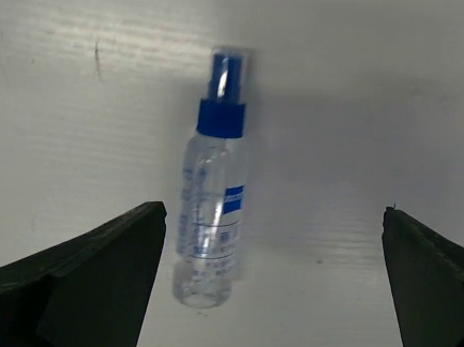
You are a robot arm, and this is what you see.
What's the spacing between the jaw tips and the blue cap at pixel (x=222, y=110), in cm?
7.4
